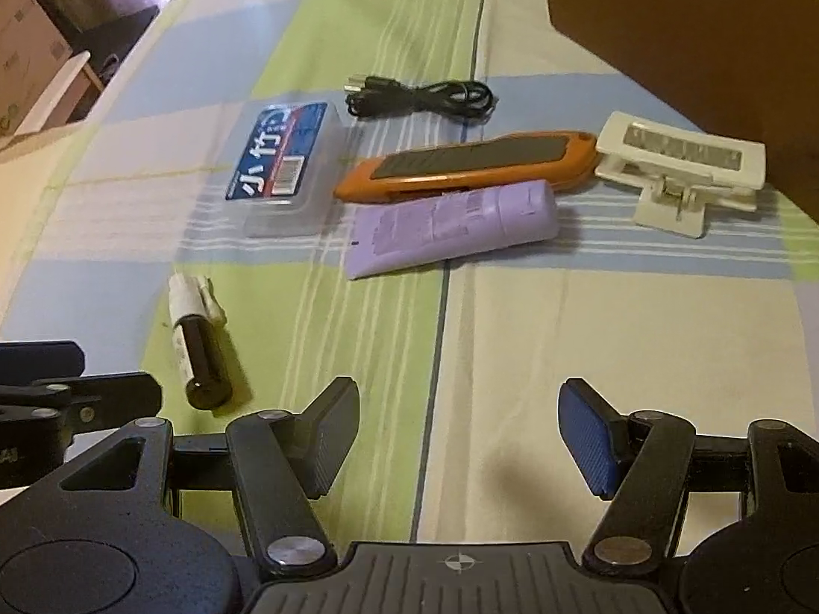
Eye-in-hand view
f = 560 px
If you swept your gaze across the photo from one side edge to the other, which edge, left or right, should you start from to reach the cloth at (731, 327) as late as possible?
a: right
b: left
b
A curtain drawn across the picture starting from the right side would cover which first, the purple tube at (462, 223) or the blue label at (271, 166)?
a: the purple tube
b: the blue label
a
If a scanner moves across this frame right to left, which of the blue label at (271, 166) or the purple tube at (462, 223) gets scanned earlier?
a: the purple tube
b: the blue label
a
